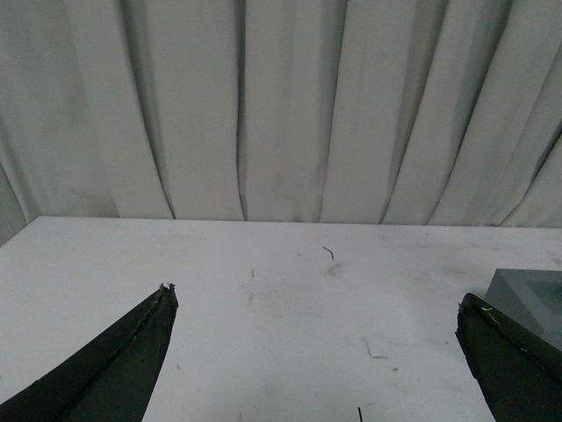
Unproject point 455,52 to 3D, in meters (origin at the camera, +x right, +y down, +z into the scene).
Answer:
(0.222, -0.208, 0.441)

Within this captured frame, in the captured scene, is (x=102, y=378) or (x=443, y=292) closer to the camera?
(x=102, y=378)

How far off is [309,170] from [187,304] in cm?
26.5

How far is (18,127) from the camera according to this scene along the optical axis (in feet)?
1.68

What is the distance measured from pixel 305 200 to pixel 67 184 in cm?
39.7

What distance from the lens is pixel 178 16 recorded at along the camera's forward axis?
41.7 centimetres

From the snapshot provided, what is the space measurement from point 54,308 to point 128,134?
25.2 cm

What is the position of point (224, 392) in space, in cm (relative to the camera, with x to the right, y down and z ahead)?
(-5.6, 17.7, 35.0)

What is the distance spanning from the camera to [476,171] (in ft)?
1.79

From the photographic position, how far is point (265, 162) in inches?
21.14

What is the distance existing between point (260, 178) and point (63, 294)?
0.32 m

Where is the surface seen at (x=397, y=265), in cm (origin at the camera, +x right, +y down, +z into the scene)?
(17.7, 7.4, 53.1)

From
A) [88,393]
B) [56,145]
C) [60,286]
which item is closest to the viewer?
[88,393]

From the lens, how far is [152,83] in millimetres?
472

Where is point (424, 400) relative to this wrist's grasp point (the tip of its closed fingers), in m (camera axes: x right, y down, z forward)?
(0.136, 0.164, 0.249)

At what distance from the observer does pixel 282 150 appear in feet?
1.72

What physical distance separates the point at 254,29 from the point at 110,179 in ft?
1.06

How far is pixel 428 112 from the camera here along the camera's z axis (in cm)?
48.9

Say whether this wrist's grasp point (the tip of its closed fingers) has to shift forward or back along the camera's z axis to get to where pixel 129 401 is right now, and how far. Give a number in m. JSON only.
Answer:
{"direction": "back", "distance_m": 0.024}

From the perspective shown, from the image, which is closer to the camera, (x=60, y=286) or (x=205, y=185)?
(x=60, y=286)

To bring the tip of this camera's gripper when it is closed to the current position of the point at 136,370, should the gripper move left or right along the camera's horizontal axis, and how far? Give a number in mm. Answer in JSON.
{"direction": "left", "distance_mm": 42}

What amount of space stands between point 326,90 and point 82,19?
310 mm

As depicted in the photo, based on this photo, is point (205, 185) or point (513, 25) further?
point (205, 185)

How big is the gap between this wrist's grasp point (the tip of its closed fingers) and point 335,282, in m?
0.40

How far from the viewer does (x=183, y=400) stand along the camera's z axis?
1.115 feet

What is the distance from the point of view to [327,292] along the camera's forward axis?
0.48 meters

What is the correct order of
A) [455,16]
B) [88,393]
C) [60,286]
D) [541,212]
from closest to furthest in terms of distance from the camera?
1. [88,393]
2. [455,16]
3. [60,286]
4. [541,212]
